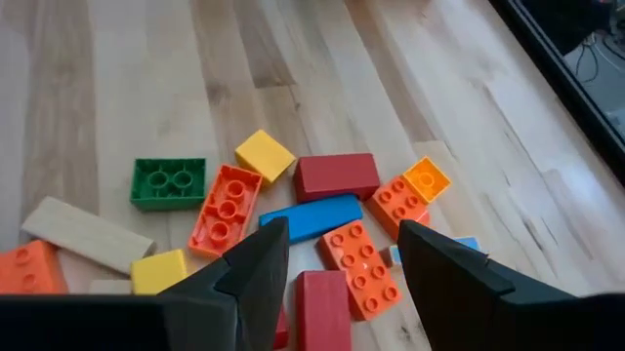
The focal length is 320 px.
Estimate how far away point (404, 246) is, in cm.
9.9
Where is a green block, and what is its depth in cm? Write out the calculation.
Pixel: (168, 179)
Edges: (132, 184), (204, 184)
Apparent size = 204 - 132 = 72 px
True size ~ 4.6 cm
Depth = focal length * true size / apparent size = 320 * 4.6 / 72 = 20.4 cm
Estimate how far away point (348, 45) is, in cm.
34.6
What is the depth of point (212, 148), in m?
0.258
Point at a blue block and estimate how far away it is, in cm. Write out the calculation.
Pixel: (317, 215)
Edges: (306, 203), (315, 236)
Apparent size = sqrt((315 - 306)**2 + (236 - 203)**2) = 34 px
True size ~ 2.5 cm
Depth = focal length * true size / apparent size = 320 * 2.5 / 34 = 23.5 cm
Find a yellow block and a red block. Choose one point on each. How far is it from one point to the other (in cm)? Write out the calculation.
Yellow block: at (264, 156), depth ~ 24.2 cm
Red block: at (330, 175), depth ~ 23.6 cm
Gap in the image plane ~ 5.3 cm
Depth gap = 24.2 - 23.6 = 0.6 cm
Straight-line distance = sqrt(gap in the image plane**2 + depth gap**2) = sqrt(5.3**2 + 0.6**2) = 5.3 cm
